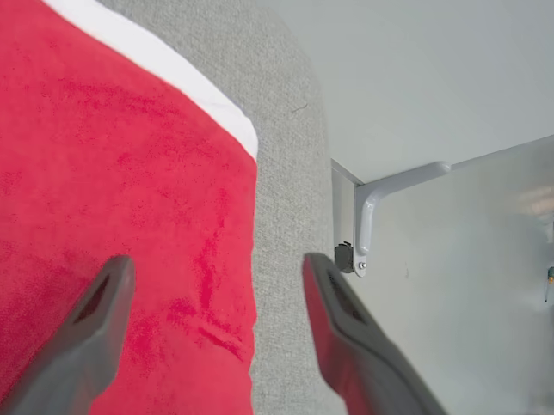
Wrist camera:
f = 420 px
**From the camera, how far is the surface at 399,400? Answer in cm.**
7.2 centimetres

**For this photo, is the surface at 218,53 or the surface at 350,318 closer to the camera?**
The surface at 350,318

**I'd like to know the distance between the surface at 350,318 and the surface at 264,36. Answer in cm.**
23.5 centimetres

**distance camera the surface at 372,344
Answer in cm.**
8.1 centimetres

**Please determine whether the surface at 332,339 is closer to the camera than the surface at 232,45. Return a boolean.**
True

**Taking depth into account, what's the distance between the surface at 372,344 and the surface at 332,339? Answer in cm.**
0.8 centimetres

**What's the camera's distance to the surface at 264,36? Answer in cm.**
28.1 centimetres

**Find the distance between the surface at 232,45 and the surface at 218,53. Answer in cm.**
1.9 centimetres

